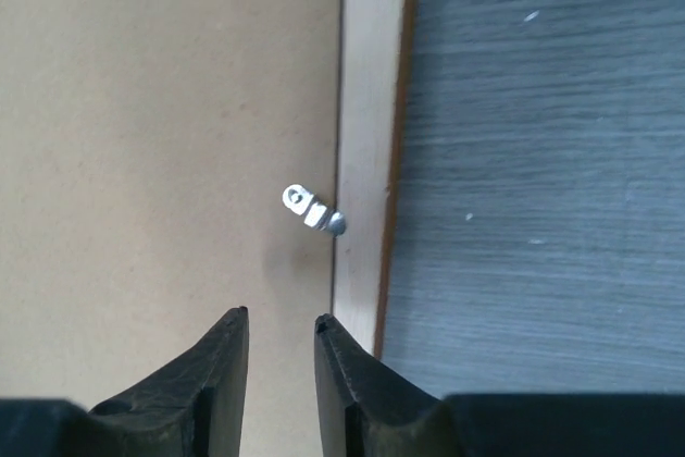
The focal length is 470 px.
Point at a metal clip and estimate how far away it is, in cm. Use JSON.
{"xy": [312, 208], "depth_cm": 15.6}
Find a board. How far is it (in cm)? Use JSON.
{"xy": [84, 163], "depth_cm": 19.4}
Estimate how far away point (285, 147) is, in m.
0.156
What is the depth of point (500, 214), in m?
0.148
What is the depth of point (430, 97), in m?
0.141
